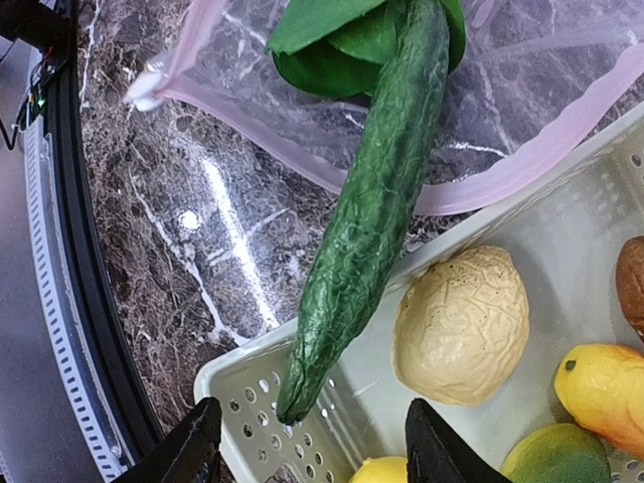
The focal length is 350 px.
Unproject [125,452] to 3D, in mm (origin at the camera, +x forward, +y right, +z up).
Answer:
(252, -178, -199)

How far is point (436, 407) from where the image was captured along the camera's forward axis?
0.186 meters

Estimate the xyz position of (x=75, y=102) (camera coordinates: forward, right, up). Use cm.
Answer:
(32.4, -28.5, 16.9)

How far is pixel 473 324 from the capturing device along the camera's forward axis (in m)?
0.126

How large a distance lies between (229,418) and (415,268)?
10.7cm

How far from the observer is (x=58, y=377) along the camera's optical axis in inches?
11.31

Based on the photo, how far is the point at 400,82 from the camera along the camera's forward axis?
0.116m

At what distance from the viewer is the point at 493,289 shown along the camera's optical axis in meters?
0.133

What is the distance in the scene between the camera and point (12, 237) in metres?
0.338

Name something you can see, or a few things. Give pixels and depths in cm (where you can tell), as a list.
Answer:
- leafy greens (322,40)
- cucumber (371,212): 10.6 cm
- basket (240,376): 16.8 cm

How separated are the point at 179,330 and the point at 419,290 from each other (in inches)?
7.26

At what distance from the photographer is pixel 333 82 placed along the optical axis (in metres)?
0.197

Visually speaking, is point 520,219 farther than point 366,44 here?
Yes

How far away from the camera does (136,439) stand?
25.1 centimetres

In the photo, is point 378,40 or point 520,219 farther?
point 520,219

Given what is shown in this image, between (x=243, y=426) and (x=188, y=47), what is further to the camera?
(x=188, y=47)

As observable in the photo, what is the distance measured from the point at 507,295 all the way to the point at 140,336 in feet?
0.875

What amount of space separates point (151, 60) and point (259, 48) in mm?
127
